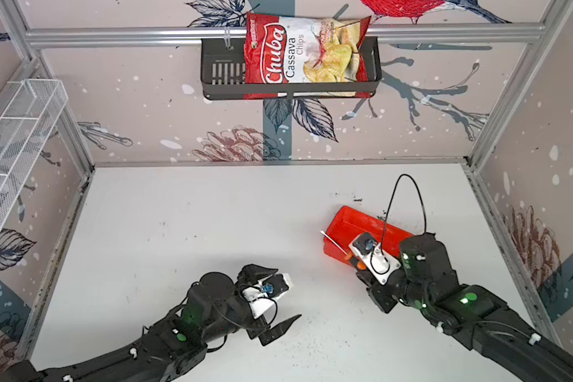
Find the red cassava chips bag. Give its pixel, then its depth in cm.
(278, 49), 89.2 cm
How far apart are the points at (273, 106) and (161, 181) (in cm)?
39.9
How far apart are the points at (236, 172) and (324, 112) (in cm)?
32.3
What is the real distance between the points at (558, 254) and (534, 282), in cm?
11.7
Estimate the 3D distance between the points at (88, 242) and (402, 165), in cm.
93.2
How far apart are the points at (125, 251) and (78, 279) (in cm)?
13.0
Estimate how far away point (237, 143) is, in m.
1.231
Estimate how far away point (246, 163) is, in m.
1.276
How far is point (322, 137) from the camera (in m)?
1.221
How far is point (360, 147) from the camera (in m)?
1.235
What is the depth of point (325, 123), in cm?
118.6
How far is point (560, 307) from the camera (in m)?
0.935
